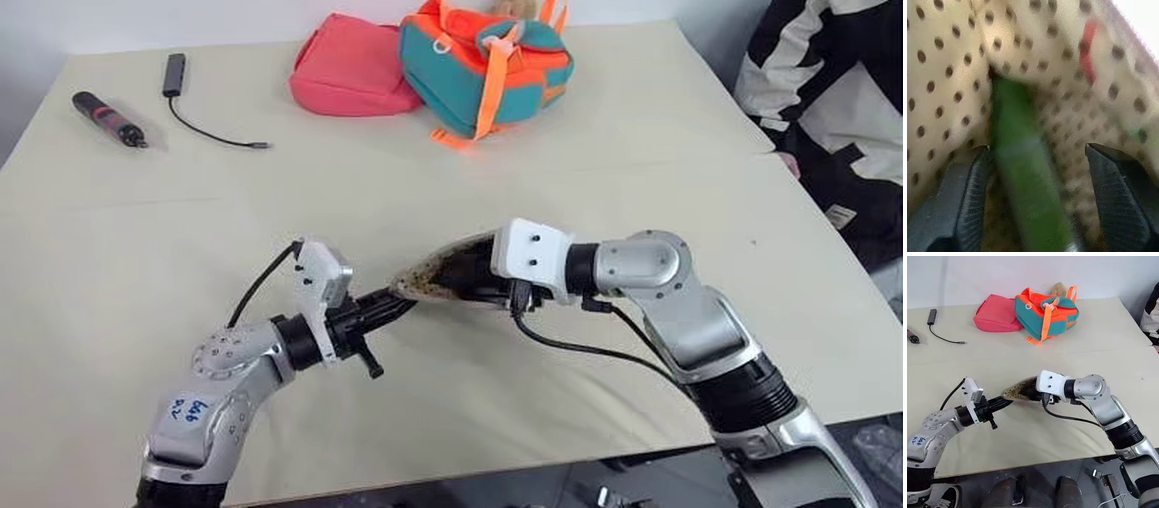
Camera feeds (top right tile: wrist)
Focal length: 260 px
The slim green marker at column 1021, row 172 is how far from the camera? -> 106 mm
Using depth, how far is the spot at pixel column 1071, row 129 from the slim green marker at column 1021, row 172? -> 30 mm
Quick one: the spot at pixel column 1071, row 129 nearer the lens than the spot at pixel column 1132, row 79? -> No
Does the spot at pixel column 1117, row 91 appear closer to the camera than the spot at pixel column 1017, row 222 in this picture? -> Yes
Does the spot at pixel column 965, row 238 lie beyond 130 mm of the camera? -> No
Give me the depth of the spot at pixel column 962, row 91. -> 93 mm
